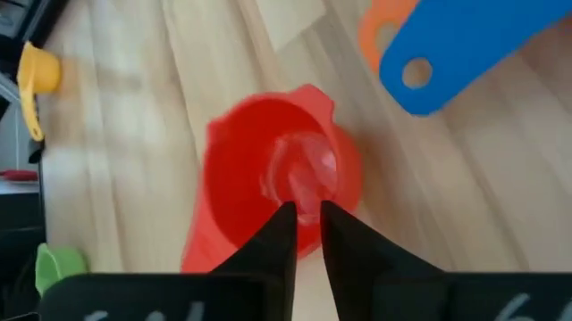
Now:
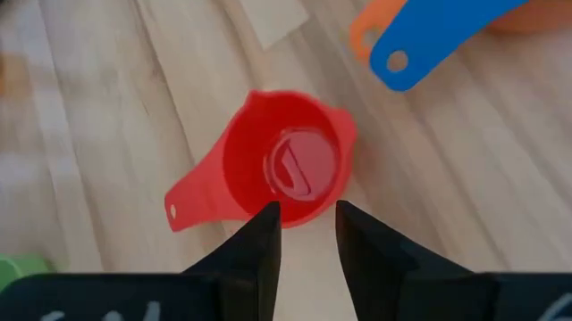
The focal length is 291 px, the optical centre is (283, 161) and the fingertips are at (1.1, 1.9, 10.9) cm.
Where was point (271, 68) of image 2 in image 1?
[280, 70]
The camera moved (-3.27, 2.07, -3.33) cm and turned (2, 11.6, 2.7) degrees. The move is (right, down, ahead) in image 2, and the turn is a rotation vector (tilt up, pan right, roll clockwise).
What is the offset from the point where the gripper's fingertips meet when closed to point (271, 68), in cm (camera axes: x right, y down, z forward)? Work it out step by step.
Match in image 1: (280, 70)
Lens distortion: small
Corrected for the turn = (280, 70) rotated by (-2, -11.6, -2.7) degrees = (216, 81)
Disparity in x = 216 - 271 = -55 px
Pixels from centre = 216 - 283 = -67 px
Depth = (focal length * move right - pixels from centre * move ahead) / disparity = (291 * (-3.27) - (-67) * (-3.33)) / (-55) = (-951.57 - 223.11) / (-55) = -1174.68 / (-55) = 21.4 cm
Right of the camera = (x - centre x) * depth / focal length = (271 - 283) * 21.4 / 291 = -0.9 cm
Down from the camera = (y - centre y) * depth / focal length = (68 - 161) * 21.4 / 291 = -6.8 cm
From the fingertips = (right, down, depth) - fingertips = (-0.9, -6.8, 21.4) - (1.1, 1.9, 10.9) = (-2.0, -8.7, 10.5) cm
Between the fingers? no
